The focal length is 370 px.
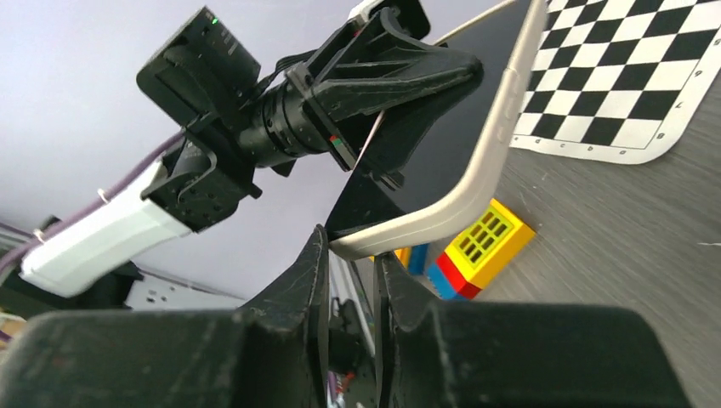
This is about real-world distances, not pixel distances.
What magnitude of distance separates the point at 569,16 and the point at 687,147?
0.308m

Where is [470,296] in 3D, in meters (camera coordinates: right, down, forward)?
(0.138, 0.116, 0.469)

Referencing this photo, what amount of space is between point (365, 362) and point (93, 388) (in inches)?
22.84

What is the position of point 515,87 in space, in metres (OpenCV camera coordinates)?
(0.057, -0.044, 0.135)

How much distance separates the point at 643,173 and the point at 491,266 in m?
0.187

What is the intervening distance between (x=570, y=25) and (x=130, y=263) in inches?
27.22

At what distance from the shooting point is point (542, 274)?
416 mm

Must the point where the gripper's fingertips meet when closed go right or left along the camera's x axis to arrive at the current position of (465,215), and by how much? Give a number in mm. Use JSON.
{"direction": "right", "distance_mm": 33}

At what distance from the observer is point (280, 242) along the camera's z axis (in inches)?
32.56

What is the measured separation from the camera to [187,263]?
79.2cm

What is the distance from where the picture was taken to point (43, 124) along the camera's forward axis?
23.03 inches

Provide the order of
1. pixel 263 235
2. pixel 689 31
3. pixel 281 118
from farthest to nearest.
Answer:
pixel 263 235, pixel 689 31, pixel 281 118

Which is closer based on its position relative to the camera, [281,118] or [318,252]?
[318,252]

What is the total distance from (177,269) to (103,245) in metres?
0.502

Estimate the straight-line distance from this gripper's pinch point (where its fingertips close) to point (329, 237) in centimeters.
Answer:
1.6

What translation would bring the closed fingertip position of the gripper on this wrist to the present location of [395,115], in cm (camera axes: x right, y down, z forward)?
(1.9, -6.1, 3.2)

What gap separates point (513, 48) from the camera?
0.149 metres

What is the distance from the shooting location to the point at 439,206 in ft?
0.351

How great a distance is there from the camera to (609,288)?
357mm

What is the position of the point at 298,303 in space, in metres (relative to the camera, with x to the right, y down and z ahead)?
(-0.014, 0.022, 0.081)

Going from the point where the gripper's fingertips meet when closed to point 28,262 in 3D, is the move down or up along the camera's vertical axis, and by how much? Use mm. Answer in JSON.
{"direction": "down", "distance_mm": 37}

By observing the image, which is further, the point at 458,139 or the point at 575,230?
the point at 575,230

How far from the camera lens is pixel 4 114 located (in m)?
0.564

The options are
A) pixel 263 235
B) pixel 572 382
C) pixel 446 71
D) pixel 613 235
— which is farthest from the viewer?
pixel 263 235

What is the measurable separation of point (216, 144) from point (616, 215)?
39.5 cm

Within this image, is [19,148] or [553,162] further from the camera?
[19,148]

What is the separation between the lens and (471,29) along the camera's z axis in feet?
0.631
